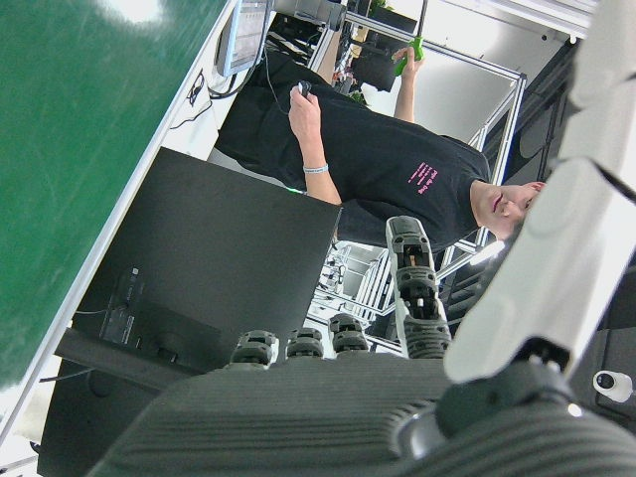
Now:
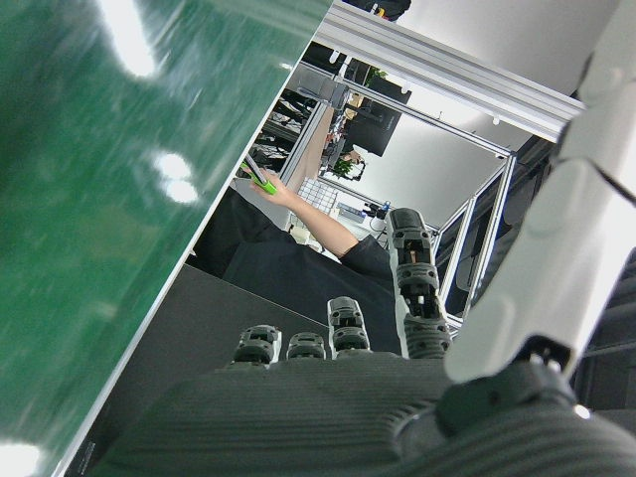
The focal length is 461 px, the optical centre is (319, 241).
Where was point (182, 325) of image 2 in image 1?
[197, 209]
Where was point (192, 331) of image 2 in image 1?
[206, 213]
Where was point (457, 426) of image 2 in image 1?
on the gripper
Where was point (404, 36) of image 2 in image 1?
out of view
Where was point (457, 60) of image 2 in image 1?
out of view
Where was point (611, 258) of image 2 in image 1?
on the gripper
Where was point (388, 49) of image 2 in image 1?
out of view
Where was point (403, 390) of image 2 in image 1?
on the gripper
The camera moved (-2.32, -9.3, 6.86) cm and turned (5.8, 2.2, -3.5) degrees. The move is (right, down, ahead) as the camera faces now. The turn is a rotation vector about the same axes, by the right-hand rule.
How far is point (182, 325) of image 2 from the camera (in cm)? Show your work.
In image 1: (197, 209)
Lens distortion: small
With the camera's turn undone = (197, 209) rotated by (-5.8, -2.2, 3.5) degrees = (179, 248)
Shift in y = 248 − 325 = -77 px
Pixels from centre = 248 − 241 = 7 px
Depth = (focal length × move down − pixels from centre × move ahead) ÷ shift = (461 × (-9.3) − 7 × 6.86) ÷ (-77) = (-4287.3 − 48.02) ÷ (-77) = -4335.32 ÷ (-77) = 56.3 cm
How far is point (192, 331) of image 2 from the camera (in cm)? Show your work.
In image 1: (206, 213)
Lens distortion: small
With the camera's turn undone = (206, 213) rotated by (-5.8, -2.2, 3.5) degrees = (188, 252)
Shift in y = 252 − 331 = -79 px
Pixels from centre = 252 − 241 = 11 px
Depth = (focal length × move down − pixels from centre × move ahead) ÷ shift = (461 × (-9.3) − 11 × 6.86) ÷ (-79) = (-4287.3 − 75.46) ÷ (-79) = -4362.76 ÷ (-79) = 55.2 cm
